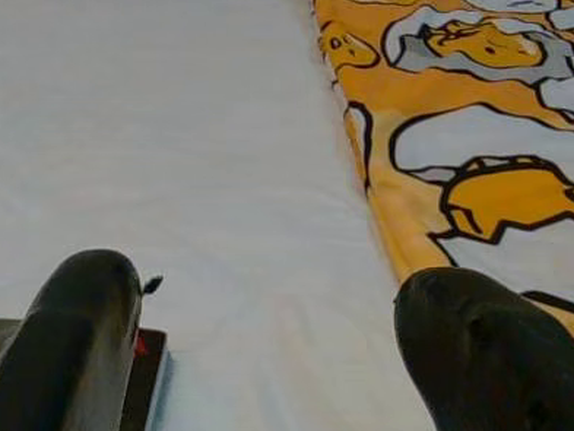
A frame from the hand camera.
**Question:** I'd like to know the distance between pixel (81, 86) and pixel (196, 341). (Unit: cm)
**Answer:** 33.3 cm or so.

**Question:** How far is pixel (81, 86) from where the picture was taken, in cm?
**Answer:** It's 52.9 cm away.

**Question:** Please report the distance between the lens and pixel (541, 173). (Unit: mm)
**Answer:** Roughly 406 mm from the viewpoint.

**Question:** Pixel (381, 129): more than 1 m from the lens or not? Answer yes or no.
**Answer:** no

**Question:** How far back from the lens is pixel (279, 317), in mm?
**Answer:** Its depth is about 304 mm.

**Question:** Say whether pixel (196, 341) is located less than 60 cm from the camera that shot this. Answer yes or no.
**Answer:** yes

